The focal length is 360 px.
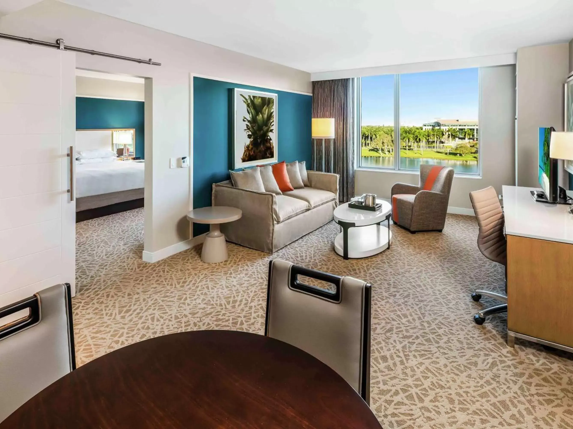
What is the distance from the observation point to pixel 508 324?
7.79ft

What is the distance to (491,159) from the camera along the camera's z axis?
5743mm

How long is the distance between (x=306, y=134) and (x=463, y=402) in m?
5.71

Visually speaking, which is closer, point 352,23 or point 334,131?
point 352,23

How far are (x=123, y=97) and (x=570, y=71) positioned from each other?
8727mm

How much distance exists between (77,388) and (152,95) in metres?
3.47

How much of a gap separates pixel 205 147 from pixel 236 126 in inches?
24.0

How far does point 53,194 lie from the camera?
120 inches

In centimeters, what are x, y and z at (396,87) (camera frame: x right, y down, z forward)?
(201, -232, 655)

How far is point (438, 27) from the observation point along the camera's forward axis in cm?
386

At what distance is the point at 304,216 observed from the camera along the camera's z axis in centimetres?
493

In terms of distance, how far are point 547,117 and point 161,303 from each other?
5.15 metres

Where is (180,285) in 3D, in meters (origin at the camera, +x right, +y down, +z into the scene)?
(-1.02, 0.68, 3.51)

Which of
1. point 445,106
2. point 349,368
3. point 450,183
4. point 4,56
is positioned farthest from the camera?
point 445,106

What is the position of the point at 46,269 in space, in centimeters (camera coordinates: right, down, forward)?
(-198, 45, 306)

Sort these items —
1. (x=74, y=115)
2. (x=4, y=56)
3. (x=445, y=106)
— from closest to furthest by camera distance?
1. (x=4, y=56)
2. (x=74, y=115)
3. (x=445, y=106)

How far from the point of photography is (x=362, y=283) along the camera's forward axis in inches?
51.7

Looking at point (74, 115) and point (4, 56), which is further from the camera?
point (74, 115)

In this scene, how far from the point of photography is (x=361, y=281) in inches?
51.8

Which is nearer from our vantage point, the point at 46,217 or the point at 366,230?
the point at 46,217

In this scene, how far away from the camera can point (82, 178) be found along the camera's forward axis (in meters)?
6.14

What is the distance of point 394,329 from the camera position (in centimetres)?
268

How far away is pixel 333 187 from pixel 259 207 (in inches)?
77.1
